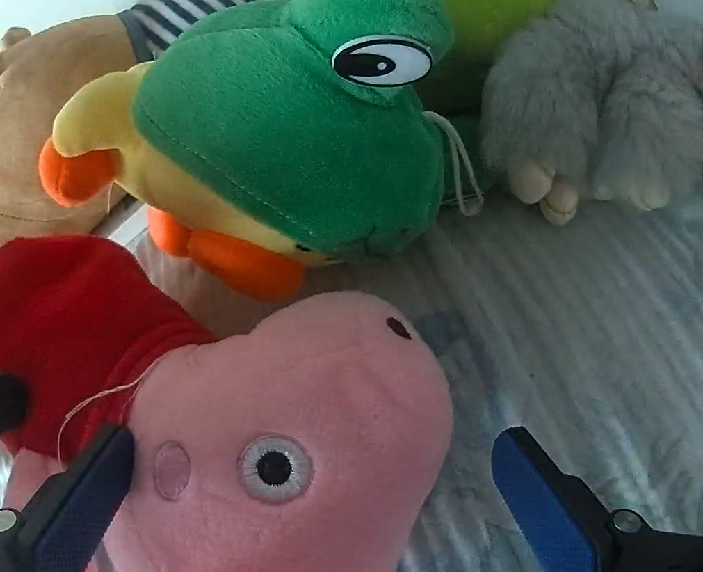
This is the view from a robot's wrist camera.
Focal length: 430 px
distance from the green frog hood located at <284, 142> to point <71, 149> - 10 centimeters
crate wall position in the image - crate wall not visible
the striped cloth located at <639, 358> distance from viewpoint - 12 centimeters
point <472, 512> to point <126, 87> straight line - 19 centimeters
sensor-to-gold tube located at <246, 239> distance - not visible
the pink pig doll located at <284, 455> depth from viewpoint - 9 centimeters
